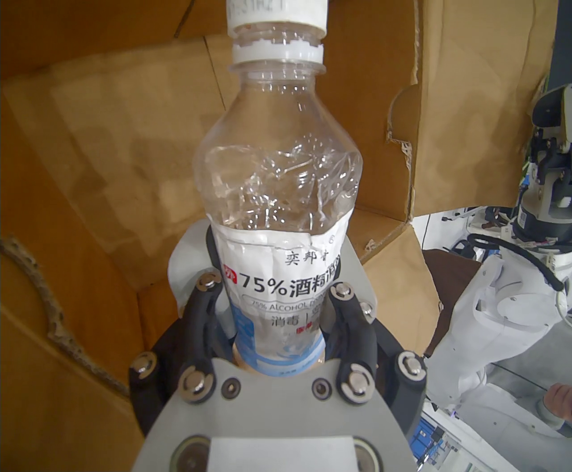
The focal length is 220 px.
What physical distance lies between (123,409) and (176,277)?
0.233 feet

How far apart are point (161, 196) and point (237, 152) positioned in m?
0.20

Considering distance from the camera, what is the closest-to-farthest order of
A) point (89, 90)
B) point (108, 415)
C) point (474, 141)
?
1. point (108, 415)
2. point (89, 90)
3. point (474, 141)

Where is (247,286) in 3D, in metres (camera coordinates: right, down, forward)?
(-0.012, 0.019, 0.083)

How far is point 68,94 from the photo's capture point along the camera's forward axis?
16.1 cm

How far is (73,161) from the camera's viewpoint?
0.18m

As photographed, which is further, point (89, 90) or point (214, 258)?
point (89, 90)

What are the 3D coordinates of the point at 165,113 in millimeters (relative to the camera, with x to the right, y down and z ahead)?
(-112, -125, 207)

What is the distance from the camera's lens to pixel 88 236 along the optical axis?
0.19m

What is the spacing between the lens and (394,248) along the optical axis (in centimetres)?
22.6

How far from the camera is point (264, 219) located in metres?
0.07

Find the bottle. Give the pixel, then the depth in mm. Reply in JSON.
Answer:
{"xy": [277, 178], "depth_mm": 66}

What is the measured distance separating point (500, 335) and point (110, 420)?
18.32 inches

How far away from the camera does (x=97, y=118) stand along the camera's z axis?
178 mm

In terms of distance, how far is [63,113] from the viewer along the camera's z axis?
6.42 inches

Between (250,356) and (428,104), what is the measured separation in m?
0.25

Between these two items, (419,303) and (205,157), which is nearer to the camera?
(205,157)

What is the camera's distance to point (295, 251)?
0.243 ft
